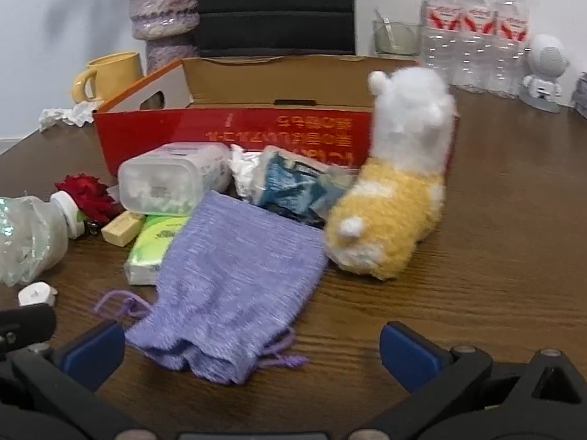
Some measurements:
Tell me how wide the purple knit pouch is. About 0.083 meters.
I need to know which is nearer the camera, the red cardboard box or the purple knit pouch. The purple knit pouch.
